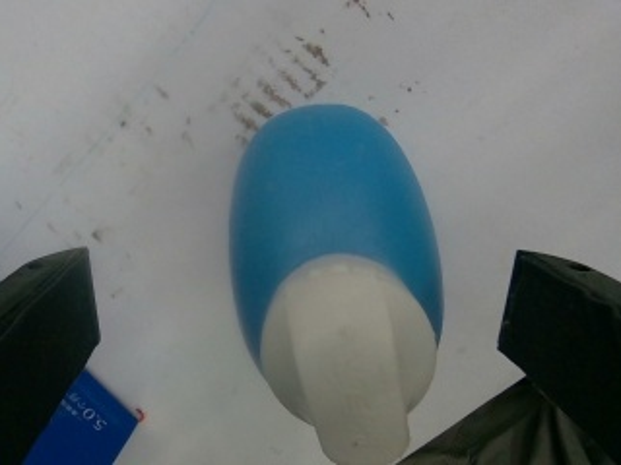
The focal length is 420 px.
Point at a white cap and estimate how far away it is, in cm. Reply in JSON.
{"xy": [350, 343], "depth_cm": 7.1}
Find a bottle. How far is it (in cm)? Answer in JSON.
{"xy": [332, 245], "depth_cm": 8.9}
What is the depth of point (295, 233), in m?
0.092
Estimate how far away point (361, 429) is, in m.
0.071
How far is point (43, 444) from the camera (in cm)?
23.8
